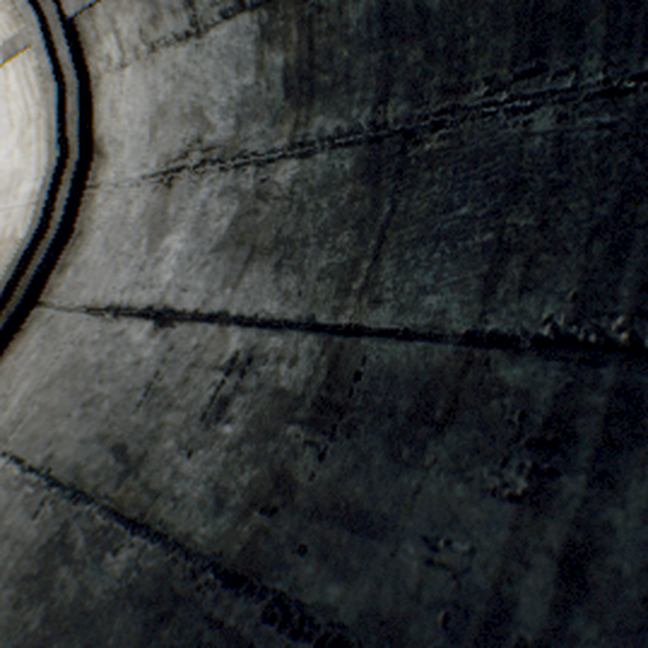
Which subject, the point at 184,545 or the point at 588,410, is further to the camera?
the point at 184,545

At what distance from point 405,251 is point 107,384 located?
0.77 m

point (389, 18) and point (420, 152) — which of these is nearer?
point (420, 152)

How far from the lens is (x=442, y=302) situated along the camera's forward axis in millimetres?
965

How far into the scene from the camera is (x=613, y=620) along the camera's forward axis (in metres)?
0.62

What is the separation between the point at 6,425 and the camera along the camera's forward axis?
1.88m

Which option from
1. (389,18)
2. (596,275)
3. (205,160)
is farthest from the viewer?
(205,160)

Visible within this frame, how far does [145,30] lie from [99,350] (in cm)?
78

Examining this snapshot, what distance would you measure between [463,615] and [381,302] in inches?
17.5

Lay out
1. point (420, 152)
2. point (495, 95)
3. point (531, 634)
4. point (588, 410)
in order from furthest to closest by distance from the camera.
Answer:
point (420, 152)
point (495, 95)
point (588, 410)
point (531, 634)

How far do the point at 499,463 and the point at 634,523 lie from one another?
0.55ft

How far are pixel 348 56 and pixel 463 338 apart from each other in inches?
24.5

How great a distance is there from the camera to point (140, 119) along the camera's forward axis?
2.00 metres

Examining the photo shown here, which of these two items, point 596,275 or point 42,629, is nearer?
point 596,275

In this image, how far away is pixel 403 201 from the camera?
1113 mm

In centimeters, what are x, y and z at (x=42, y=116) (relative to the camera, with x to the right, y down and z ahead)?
(-87, -68, 261)

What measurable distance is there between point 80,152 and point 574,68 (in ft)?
5.50

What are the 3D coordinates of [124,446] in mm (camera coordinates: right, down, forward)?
(-312, 189, 1415)

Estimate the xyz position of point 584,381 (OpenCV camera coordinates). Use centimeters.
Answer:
(26, 6, 75)

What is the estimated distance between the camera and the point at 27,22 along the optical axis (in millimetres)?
2311

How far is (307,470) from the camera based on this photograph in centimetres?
101

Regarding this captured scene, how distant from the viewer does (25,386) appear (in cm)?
193

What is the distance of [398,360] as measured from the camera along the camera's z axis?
0.99 metres
